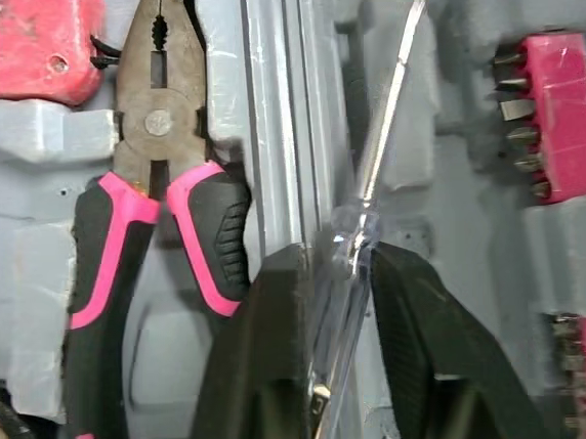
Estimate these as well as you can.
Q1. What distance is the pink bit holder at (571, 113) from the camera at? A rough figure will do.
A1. 10 cm.

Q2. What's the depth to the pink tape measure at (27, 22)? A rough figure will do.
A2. 12 cm.

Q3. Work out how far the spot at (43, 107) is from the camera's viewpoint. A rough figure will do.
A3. 12 cm.

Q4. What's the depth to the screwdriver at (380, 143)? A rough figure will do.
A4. 11 cm.

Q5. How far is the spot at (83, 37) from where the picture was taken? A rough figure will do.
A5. 12 cm.

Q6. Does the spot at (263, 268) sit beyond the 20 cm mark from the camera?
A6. No.

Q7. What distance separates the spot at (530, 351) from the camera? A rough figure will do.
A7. 11 cm.

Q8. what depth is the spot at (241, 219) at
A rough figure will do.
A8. 11 cm.

